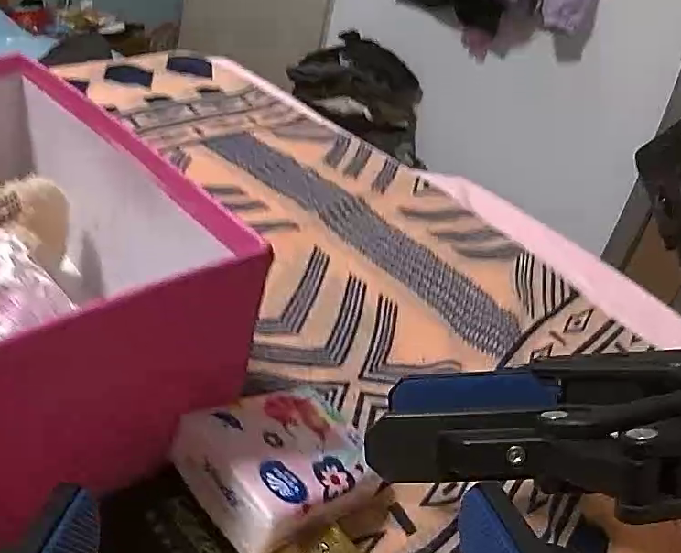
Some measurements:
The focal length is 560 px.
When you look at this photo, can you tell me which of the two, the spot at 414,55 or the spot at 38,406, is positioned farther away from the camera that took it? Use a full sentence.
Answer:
Comparing the spot at 38,406 and the spot at 414,55, the more distant object is the spot at 414,55.
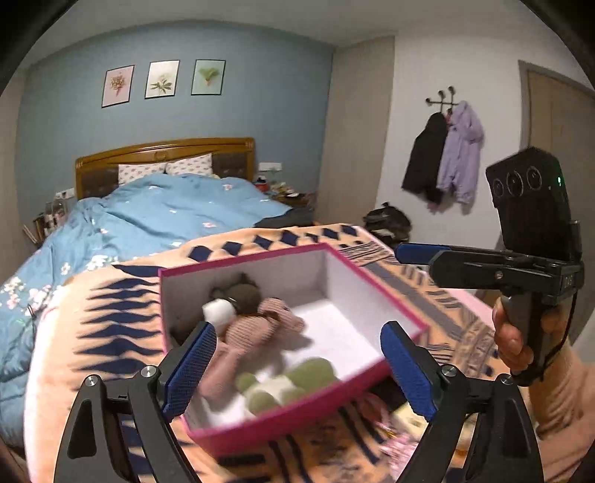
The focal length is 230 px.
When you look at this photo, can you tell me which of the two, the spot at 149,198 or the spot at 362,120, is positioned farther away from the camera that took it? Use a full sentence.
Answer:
Comparing the spot at 362,120 and the spot at 149,198, the more distant object is the spot at 362,120.
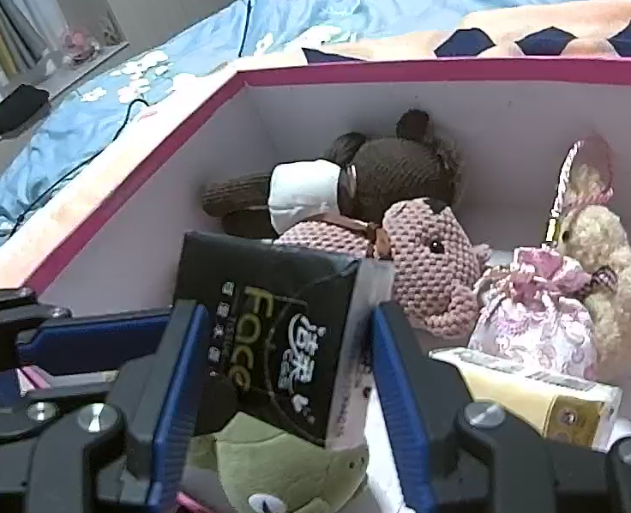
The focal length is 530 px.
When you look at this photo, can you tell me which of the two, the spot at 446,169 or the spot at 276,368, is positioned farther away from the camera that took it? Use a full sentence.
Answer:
Comparing the spot at 276,368 and the spot at 446,169, the more distant object is the spot at 446,169.
